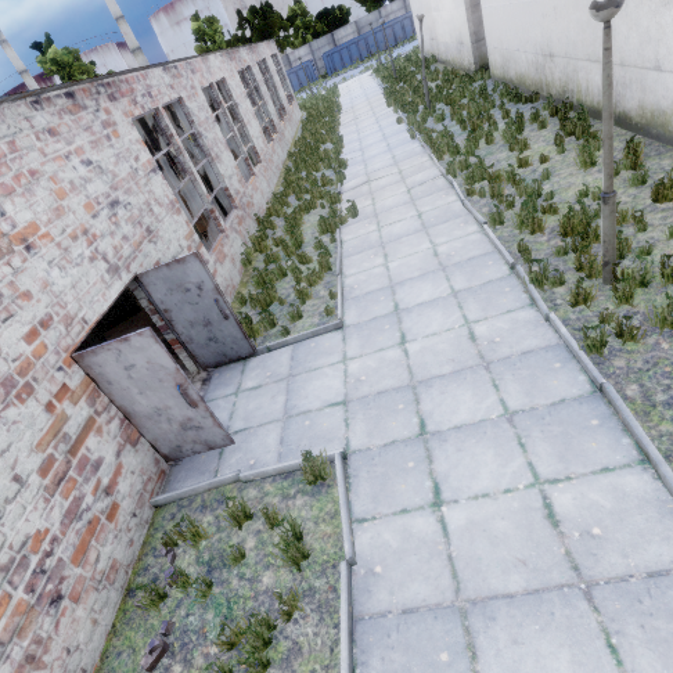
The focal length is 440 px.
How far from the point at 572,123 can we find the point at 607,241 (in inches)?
272

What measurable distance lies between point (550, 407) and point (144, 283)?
6442mm

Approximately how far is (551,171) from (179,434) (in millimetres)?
9526

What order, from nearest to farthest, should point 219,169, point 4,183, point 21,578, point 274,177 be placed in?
point 21,578 → point 4,183 → point 219,169 → point 274,177

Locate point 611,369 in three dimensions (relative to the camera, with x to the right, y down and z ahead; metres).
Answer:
(3.20, 0.40, 5.27)

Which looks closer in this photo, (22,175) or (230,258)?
(22,175)

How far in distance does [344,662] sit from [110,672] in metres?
2.66

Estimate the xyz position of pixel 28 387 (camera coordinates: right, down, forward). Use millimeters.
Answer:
(-3431, 572, 4783)

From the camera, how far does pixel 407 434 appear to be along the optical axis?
5.54 meters

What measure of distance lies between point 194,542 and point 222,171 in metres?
11.1

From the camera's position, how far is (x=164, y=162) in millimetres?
30870

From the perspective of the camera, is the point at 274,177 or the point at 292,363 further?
the point at 274,177

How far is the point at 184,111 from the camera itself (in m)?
12.3

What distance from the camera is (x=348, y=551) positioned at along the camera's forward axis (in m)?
4.36

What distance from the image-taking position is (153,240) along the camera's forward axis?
833cm

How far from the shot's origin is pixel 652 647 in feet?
10.2

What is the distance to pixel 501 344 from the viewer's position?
6275mm

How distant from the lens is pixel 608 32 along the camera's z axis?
491cm

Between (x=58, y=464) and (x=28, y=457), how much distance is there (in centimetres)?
38

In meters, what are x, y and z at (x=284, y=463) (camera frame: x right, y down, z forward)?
(-0.69, 1.67, 5.69)

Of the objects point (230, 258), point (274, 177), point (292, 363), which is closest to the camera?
point (292, 363)

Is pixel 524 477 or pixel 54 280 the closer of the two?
pixel 524 477

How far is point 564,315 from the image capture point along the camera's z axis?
6.31m
